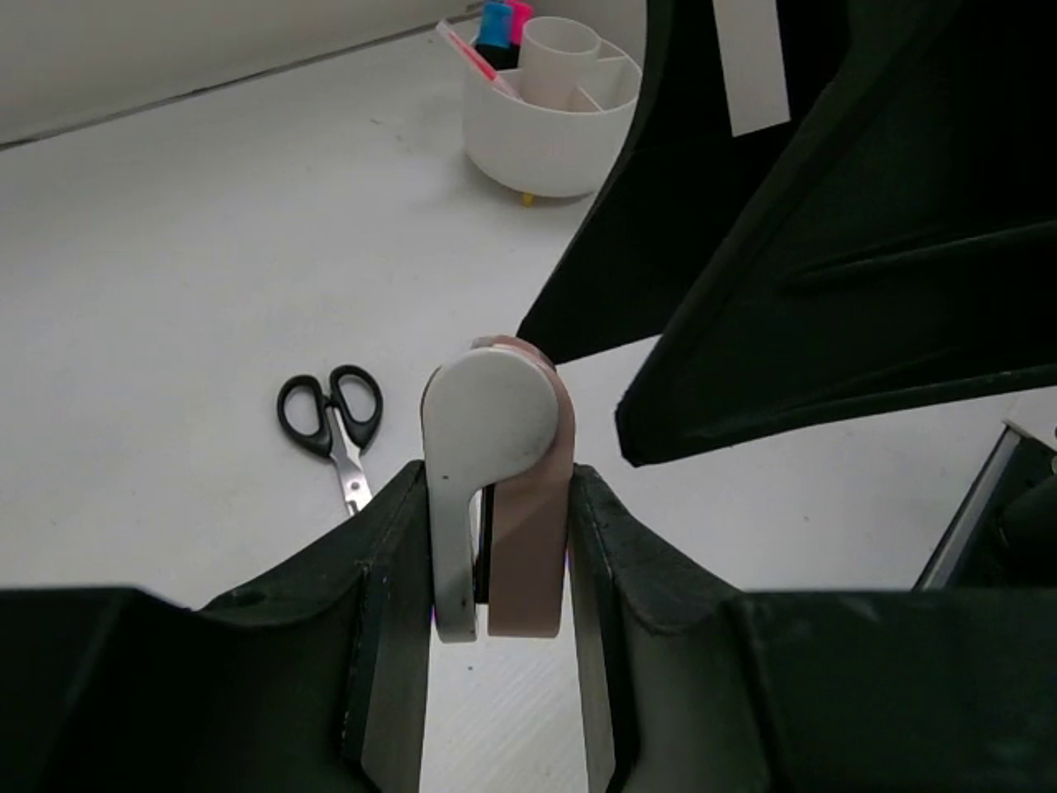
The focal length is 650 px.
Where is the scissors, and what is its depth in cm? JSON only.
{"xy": [342, 436], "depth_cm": 39.1}
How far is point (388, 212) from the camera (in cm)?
52.7
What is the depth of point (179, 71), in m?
0.588
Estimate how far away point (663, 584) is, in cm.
7.9
